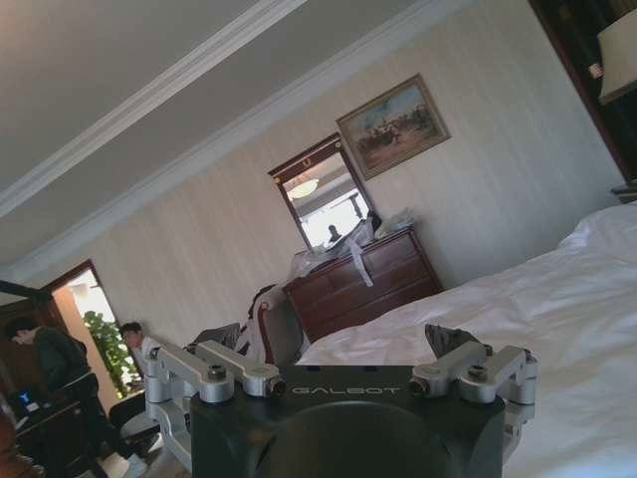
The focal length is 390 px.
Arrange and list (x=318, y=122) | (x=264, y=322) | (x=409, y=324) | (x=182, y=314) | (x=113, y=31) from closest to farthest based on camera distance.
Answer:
(x=409, y=324) < (x=113, y=31) < (x=264, y=322) < (x=318, y=122) < (x=182, y=314)

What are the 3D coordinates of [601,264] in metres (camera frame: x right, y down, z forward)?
(0.746, 0.058, 1.004)

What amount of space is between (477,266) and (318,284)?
1344 mm

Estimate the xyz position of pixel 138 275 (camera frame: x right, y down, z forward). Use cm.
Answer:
(-187.7, 35.8, 416.3)

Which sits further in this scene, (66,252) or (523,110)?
(66,252)

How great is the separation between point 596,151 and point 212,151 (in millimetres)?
3274

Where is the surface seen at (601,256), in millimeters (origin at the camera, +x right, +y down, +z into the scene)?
(806, 41, 1085)

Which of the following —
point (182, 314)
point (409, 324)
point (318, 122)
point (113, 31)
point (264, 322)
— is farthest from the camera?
point (182, 314)

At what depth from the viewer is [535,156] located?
307.2 centimetres

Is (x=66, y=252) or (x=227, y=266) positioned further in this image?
(x=66, y=252)

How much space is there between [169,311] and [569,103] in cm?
408.0

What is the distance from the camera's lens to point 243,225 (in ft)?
12.431

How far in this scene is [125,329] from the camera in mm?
4157

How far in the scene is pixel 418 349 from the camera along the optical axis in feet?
3.407

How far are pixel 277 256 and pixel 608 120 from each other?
283.7 cm

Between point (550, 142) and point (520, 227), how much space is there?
0.696 metres

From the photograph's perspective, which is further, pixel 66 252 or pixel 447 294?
pixel 66 252

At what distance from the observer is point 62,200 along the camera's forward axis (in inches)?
140.39

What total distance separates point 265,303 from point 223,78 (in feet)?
5.664

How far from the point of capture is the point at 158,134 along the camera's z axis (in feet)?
10.671

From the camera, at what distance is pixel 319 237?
3.559m

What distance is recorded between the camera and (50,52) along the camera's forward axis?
2.113m

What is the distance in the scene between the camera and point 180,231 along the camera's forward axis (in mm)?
3982
